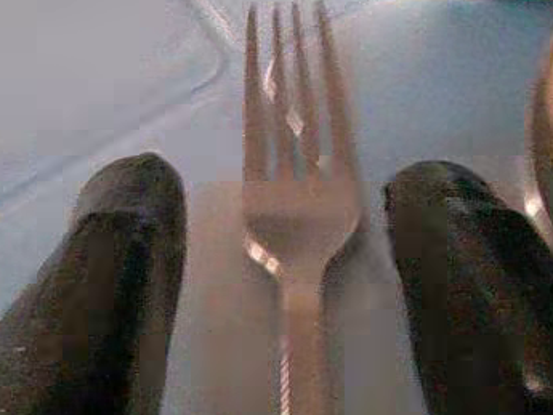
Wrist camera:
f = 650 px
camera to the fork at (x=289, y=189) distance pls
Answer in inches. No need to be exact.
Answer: Somewhere near 5 in.
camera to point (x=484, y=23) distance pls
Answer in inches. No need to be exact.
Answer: Somewhere near 5 in.
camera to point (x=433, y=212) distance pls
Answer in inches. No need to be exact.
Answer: Somewhere near 4 in.
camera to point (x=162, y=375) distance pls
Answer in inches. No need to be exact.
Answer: Somewhere near 3 in.
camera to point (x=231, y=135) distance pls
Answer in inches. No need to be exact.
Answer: Somewhere near 5 in.
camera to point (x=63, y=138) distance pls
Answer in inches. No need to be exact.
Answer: Somewhere near 5 in.
